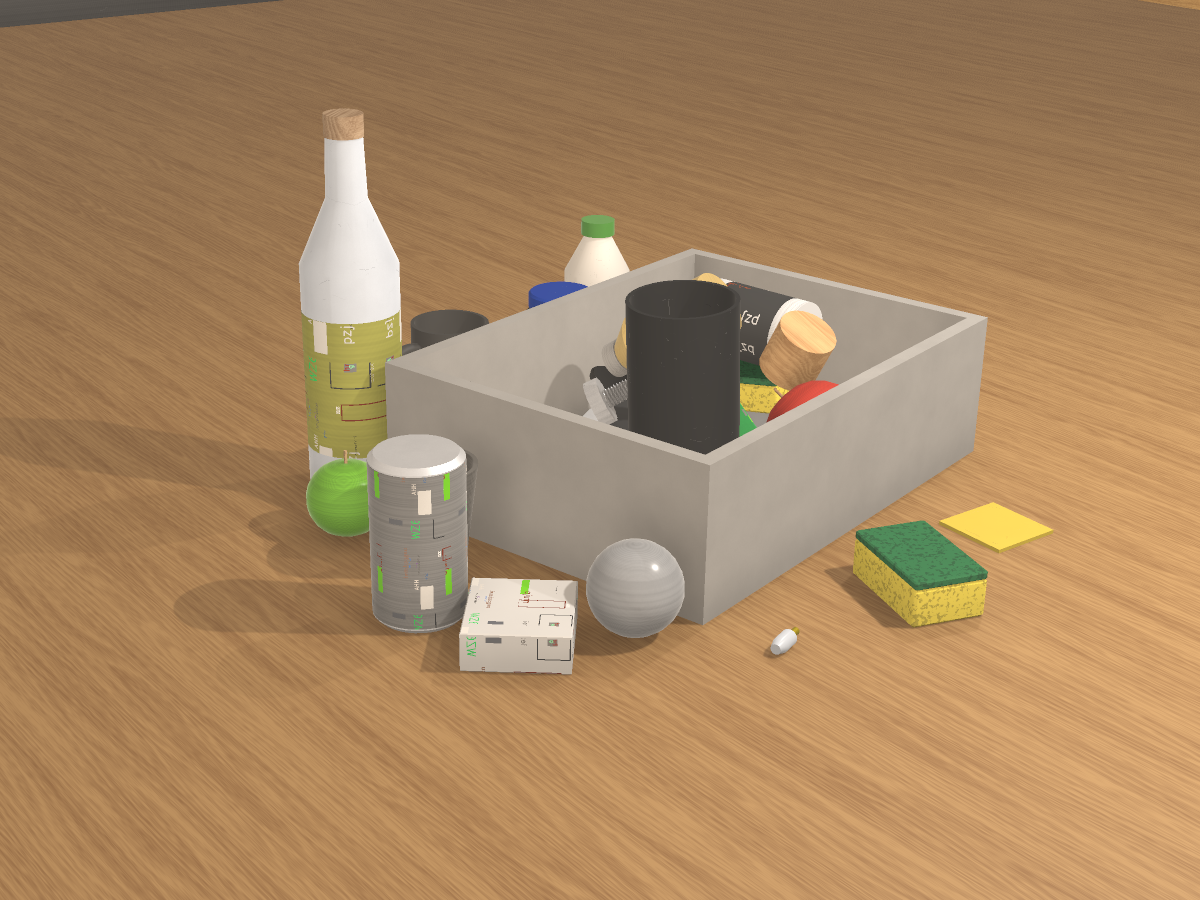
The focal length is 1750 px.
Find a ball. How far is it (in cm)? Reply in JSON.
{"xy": [635, 588], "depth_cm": 114.9}
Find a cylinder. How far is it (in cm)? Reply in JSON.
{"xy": [797, 349], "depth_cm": 136.2}
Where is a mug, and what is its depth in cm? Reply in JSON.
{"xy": [684, 363], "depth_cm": 125.1}
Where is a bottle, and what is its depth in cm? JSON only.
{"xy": [347, 305], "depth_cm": 131.0}
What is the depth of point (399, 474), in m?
1.140
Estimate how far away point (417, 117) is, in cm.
265.0
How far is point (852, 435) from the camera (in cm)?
131.0
